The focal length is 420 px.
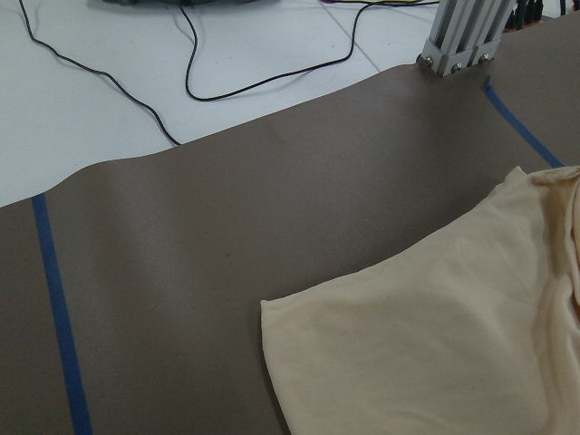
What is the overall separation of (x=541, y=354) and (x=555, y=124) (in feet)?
0.70

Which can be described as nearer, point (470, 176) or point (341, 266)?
point (341, 266)

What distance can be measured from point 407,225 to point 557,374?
0.14 metres

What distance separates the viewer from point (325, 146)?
0.36 m

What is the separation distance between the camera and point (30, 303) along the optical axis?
292mm

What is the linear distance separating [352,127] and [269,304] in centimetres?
17.8

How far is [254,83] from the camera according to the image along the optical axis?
56.2cm

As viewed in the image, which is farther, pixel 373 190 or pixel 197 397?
pixel 373 190

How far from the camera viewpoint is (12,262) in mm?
309

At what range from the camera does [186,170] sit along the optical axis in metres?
0.35

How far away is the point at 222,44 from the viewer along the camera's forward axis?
60.3 centimetres

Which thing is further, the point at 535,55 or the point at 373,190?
the point at 535,55

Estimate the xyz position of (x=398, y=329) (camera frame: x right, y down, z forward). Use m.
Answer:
(0.070, 0.071, 0.275)

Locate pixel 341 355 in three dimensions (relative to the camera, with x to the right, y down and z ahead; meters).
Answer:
(0.033, 0.087, 0.271)

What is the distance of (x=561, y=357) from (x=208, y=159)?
29.3cm

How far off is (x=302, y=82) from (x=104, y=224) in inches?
13.38

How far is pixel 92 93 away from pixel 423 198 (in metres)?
0.45

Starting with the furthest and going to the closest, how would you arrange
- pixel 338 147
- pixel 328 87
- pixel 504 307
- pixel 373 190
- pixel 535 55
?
pixel 328 87 > pixel 535 55 > pixel 338 147 > pixel 373 190 > pixel 504 307

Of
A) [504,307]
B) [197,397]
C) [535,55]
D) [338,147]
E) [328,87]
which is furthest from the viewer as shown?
[328,87]

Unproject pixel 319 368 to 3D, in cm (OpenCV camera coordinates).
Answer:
(1.8, 9.4, 26.7)

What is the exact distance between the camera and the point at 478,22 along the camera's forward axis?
0.36 m

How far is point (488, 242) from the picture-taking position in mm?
306

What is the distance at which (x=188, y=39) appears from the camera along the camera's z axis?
60.9 centimetres
